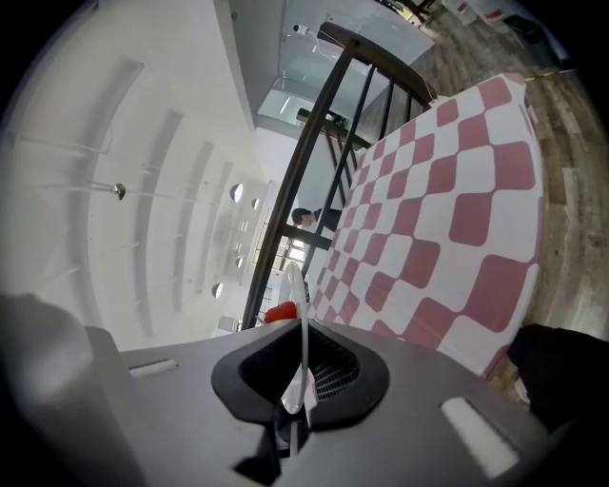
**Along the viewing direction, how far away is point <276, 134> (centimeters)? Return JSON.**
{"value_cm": 268.4}

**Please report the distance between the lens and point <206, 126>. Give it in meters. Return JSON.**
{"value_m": 2.205}

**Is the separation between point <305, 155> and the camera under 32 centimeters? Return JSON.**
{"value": false}

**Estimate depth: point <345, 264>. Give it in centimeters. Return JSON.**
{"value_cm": 45.9}

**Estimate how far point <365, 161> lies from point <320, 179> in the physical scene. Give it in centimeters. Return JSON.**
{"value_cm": 171.8}

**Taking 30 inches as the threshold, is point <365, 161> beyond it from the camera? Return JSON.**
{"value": false}

